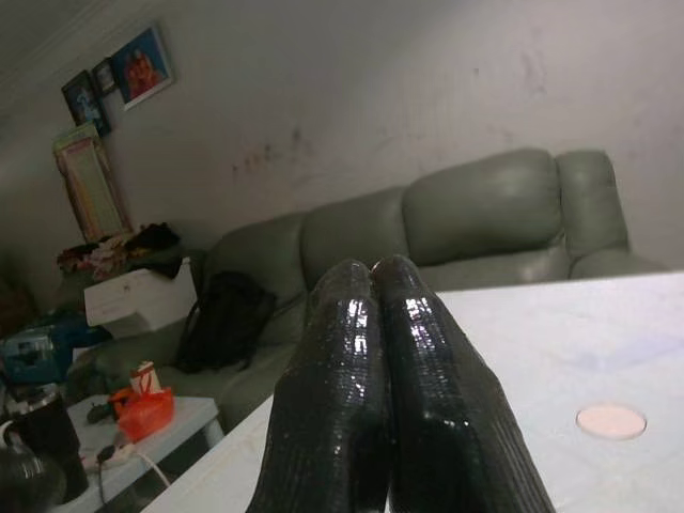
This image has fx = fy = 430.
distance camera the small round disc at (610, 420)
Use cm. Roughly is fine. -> 36 centimeters.
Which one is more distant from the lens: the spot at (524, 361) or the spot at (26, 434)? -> The spot at (26, 434).
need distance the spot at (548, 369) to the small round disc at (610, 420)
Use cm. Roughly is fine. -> 11 centimeters.
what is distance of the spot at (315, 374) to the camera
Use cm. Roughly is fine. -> 6 centimeters.
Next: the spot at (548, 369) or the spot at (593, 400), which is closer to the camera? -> The spot at (593, 400).
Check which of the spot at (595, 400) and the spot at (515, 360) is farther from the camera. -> The spot at (515, 360).
